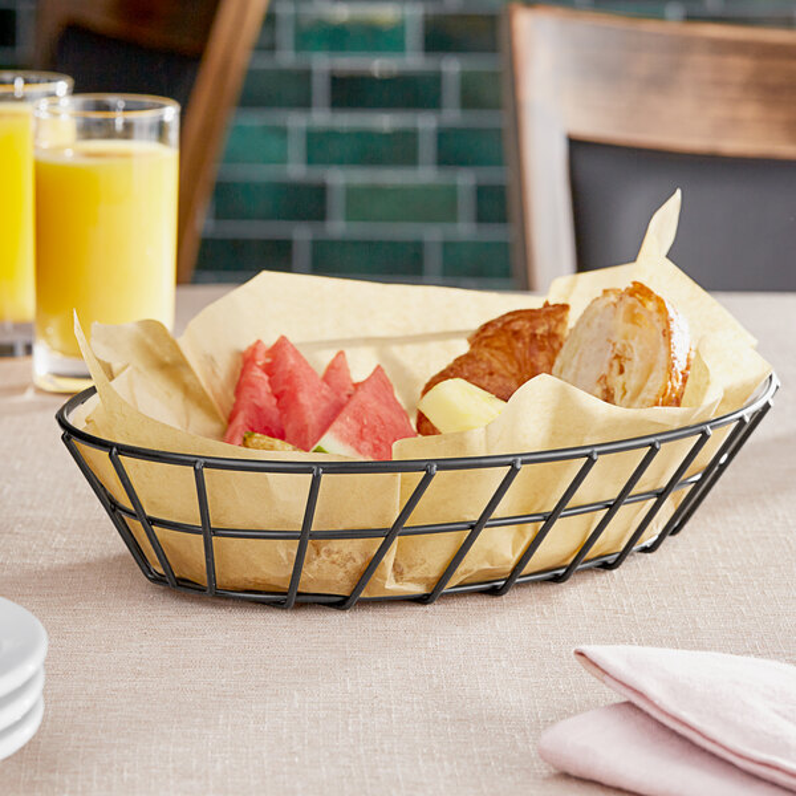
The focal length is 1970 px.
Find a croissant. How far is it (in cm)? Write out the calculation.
Location: (506, 353)
Endpoints: (418, 413), (568, 312)
Apparent size = sqrt((568 - 418)^2 + (413 - 312)^2) = 181 px
Actual size: about 6.8 cm
Depth = focal length * actual size / apparent size = 1970 * 6.8 / 181 = 74.0 cm
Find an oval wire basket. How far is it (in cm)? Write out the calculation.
Location: (401, 522)
Endpoints: (114, 522), (725, 468)
Apparent size = sqrt((725 - 114)^2 + (522 - 468)^2) = 613 px
Actual size: about 19.7 cm
Depth = focal length * actual size / apparent size = 1970 * 19.7 / 613 = 63.3 cm
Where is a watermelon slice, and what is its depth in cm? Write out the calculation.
Location: (300, 396)
Endpoints: (279, 338), (317, 439)
Apparent size = sqrt((317 - 279)^2 + (439 - 338)^2) = 108 px
Actual size: about 3.9 cm
Depth = focal length * actual size / apparent size = 1970 * 3.9 / 108 = 71.1 cm
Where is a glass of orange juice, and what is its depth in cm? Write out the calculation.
Location: (102, 222)
Endpoints: (76, 389), (121, 94)
Apparent size = sqrt((121 - 76)^2 + (389 - 94)^2) = 298 px
Actual size: about 13.7 cm
Depth = focal length * actual size / apparent size = 1970 * 13.7 / 298 = 90.6 cm
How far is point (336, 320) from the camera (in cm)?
79.9
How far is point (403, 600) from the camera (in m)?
0.643
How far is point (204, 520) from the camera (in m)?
0.608
